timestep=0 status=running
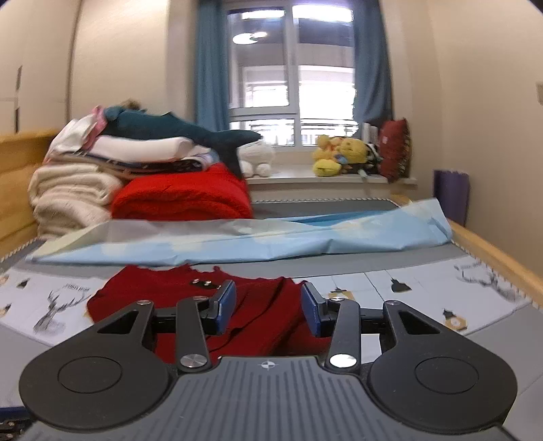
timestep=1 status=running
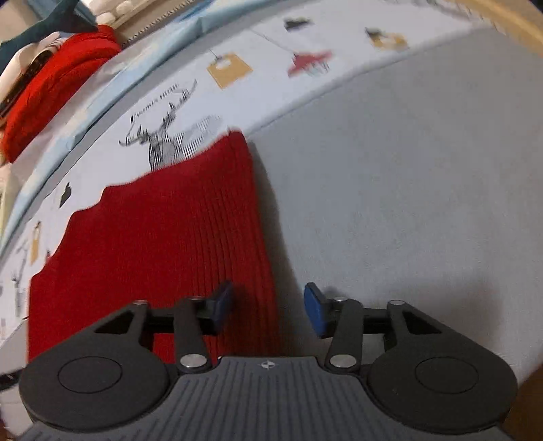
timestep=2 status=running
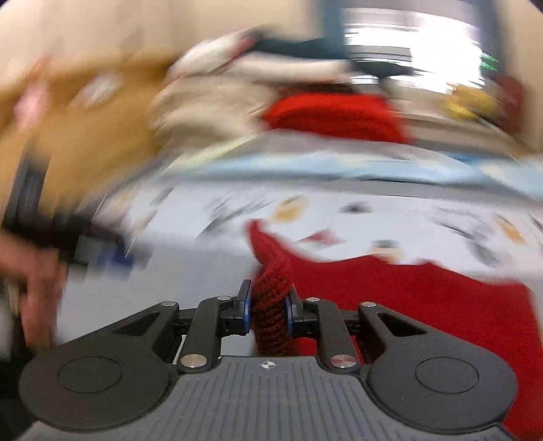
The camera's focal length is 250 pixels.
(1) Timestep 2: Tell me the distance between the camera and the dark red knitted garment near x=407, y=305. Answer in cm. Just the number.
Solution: 32.8
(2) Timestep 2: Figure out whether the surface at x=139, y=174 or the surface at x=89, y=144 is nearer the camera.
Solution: surface at x=89, y=144
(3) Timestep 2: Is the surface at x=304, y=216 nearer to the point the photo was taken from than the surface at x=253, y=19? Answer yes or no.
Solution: Yes.
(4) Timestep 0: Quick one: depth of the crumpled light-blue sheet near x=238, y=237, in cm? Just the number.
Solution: 90.5
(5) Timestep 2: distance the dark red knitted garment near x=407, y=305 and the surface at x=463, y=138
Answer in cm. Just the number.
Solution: 135.3
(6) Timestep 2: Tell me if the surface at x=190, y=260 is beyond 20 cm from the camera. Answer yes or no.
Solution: Yes.
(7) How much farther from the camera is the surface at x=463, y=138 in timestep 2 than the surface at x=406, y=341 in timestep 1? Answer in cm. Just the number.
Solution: 103.2
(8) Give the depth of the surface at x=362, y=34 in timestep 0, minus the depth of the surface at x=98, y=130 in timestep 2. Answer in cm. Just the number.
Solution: 63.8
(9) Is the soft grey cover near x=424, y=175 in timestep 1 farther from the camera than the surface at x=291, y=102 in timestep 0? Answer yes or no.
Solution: No.
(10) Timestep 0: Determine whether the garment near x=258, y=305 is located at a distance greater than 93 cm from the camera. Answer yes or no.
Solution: No.
